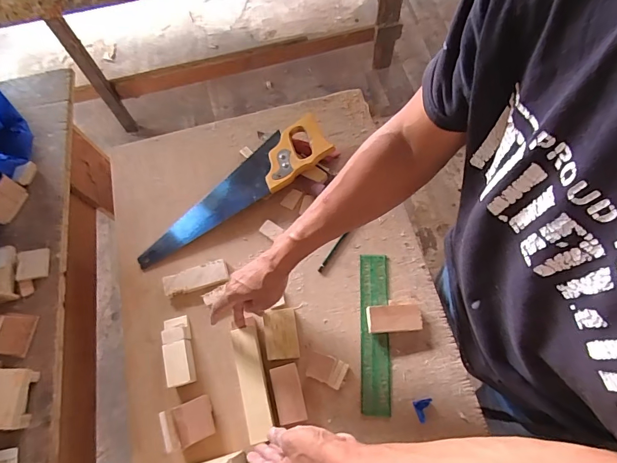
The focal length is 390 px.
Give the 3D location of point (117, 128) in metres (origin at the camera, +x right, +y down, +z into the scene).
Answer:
(-0.880, -0.475, 1.784)

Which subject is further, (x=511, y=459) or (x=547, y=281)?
(x=511, y=459)

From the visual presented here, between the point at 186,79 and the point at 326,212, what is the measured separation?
51.87 inches

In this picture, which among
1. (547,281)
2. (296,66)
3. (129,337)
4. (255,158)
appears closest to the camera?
(547,281)

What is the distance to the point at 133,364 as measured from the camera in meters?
0.642

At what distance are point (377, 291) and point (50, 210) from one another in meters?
0.614

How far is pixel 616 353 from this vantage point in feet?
0.827

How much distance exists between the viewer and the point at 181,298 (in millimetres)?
666

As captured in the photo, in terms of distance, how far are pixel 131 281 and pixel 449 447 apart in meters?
0.551

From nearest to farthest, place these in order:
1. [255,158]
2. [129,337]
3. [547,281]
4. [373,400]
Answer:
[547,281]
[373,400]
[129,337]
[255,158]

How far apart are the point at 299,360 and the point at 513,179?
17.27 inches

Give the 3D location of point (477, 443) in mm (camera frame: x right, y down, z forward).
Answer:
(164, 206, 376)

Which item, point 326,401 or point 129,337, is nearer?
point 326,401

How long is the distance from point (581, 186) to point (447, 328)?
43.1 centimetres

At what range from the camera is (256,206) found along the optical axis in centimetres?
71.5

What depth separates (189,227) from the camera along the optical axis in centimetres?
70.2

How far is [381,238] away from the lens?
2.243ft

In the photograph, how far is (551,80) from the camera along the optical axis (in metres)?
0.243

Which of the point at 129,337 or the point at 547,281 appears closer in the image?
the point at 547,281

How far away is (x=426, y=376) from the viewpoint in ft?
1.960

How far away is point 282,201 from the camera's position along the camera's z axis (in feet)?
2.368

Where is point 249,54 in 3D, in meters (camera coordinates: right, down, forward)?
(-0.236, -0.713, 1.558)

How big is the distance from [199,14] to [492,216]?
212.1cm
